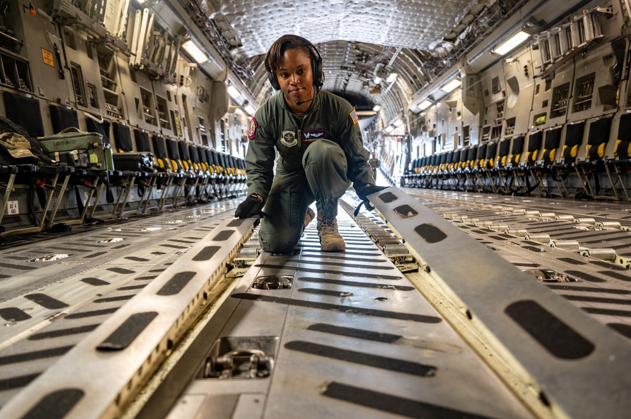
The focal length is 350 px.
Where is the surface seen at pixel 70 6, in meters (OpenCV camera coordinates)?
(-3.88, -3.21, 5.47)

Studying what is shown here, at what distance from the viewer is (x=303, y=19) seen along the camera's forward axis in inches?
400

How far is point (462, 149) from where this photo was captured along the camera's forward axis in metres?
12.9

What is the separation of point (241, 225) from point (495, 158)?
11.0m

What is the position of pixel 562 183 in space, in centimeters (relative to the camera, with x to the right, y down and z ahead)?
(593, -64, 830)

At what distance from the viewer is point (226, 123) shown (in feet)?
49.2

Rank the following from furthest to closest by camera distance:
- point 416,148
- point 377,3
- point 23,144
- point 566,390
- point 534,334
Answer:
point 416,148
point 377,3
point 23,144
point 534,334
point 566,390

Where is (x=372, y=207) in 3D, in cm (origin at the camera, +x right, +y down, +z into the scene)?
(36, -1, 218)

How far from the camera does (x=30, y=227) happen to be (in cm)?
462

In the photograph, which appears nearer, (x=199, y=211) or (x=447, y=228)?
(x=447, y=228)

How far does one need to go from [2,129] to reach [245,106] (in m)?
12.9

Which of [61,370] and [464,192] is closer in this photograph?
[61,370]

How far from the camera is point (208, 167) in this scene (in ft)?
34.6

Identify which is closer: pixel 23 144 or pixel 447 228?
pixel 447 228

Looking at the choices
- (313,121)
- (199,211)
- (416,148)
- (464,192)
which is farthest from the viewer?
(416,148)

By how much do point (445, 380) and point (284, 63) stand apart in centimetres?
200

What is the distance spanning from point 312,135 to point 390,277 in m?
1.21

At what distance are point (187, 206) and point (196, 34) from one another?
4.74 meters

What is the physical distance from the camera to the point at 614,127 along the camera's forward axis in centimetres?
693

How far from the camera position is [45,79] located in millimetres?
5289

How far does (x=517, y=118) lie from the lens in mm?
10180

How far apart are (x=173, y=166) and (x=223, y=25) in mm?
4845

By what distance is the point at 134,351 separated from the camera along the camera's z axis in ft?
2.99
